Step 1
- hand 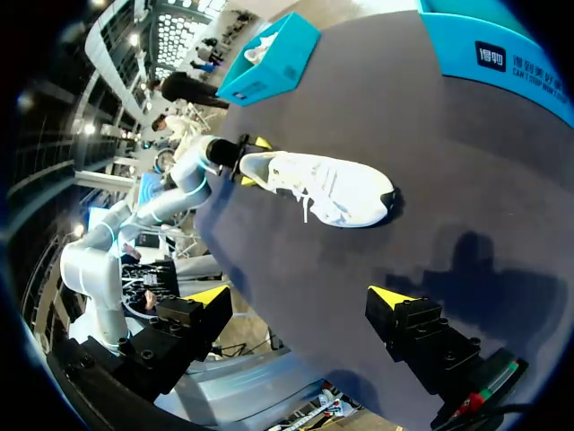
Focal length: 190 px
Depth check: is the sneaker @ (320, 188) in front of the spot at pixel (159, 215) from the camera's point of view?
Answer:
yes
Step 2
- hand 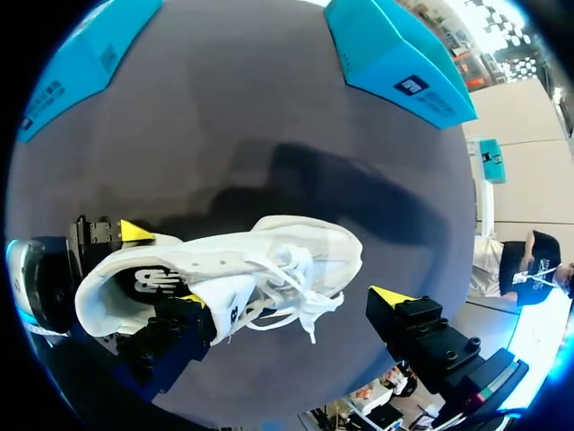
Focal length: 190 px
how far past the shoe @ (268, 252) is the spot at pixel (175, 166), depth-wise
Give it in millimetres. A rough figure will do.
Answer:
roughly 50 mm
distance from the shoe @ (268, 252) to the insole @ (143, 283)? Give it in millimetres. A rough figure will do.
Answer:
roughly 135 mm
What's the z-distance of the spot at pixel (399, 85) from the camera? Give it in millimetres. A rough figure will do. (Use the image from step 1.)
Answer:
roughly 254 mm
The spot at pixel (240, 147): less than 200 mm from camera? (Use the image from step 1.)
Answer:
no
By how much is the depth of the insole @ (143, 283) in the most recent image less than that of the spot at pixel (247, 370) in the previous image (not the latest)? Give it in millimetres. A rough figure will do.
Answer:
361 mm
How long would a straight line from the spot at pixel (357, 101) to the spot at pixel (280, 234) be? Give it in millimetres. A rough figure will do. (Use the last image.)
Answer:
roughly 268 mm
